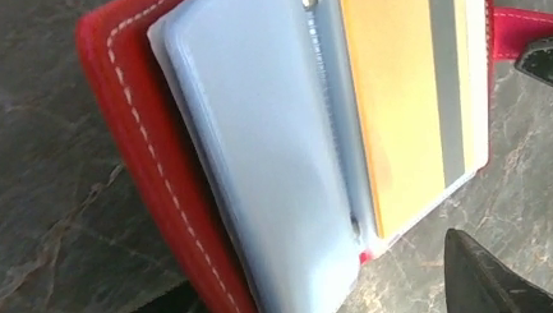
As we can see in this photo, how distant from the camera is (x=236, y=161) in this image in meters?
0.10

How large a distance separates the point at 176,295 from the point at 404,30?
0.320 feet

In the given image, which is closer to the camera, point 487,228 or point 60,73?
point 60,73

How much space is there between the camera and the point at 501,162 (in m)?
0.23

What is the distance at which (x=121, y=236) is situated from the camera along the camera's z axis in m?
0.13

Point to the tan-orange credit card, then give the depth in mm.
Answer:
(390, 83), 157 mm

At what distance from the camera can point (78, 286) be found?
126mm

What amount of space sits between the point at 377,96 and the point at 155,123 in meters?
0.08

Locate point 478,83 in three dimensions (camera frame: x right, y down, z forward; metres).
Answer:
(0.071, -0.026, 0.186)

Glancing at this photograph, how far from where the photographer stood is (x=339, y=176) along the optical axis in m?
0.15

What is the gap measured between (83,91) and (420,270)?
5.67 inches

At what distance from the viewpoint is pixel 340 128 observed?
0.15 m

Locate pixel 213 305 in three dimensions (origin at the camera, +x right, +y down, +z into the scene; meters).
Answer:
(-0.011, 0.026, 0.098)

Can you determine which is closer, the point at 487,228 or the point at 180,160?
the point at 180,160

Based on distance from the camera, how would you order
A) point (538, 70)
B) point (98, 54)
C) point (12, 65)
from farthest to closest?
point (538, 70)
point (12, 65)
point (98, 54)

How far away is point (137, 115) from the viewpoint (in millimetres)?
89

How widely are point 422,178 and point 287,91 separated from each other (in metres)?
0.07

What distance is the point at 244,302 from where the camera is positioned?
10.7 cm
